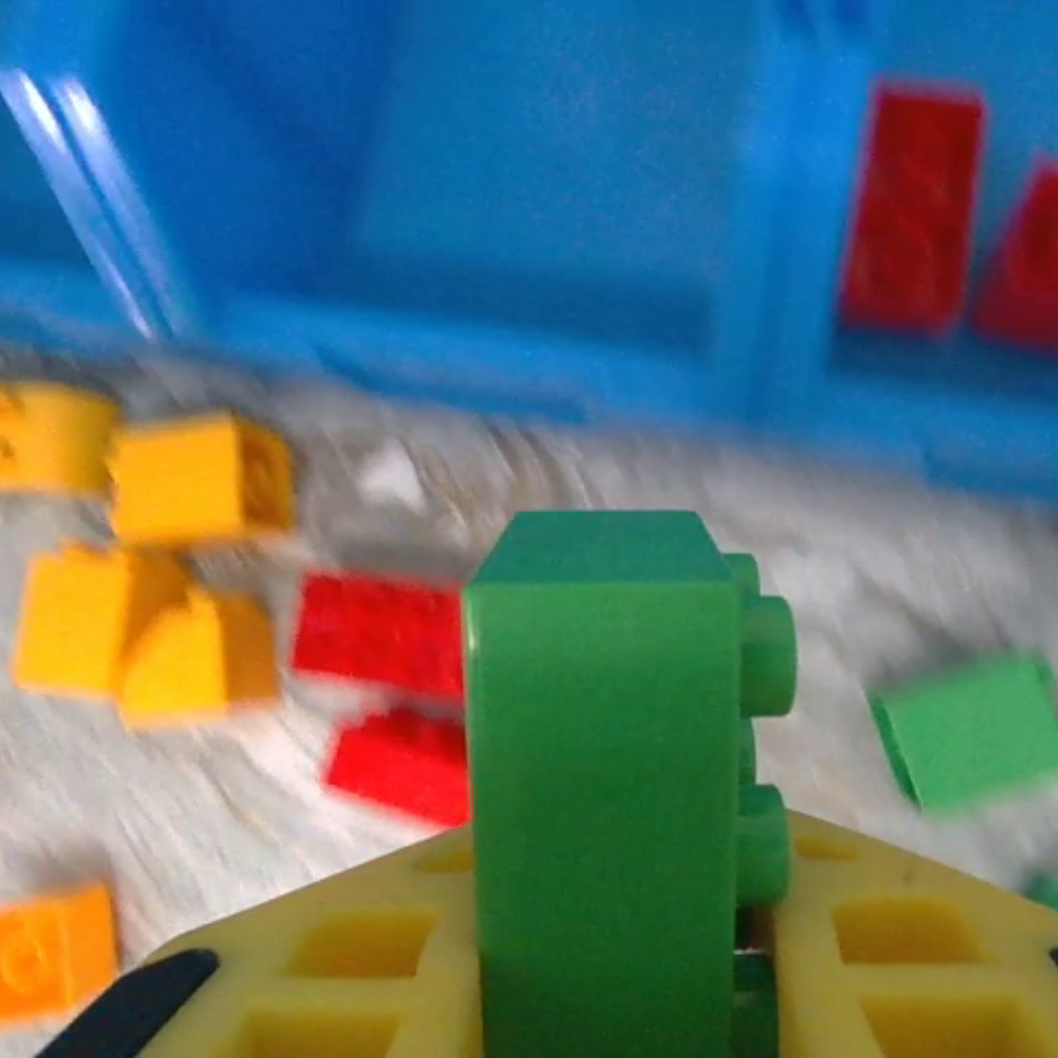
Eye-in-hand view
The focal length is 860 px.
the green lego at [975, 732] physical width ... 42 millimetres
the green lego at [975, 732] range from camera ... 212 millimetres
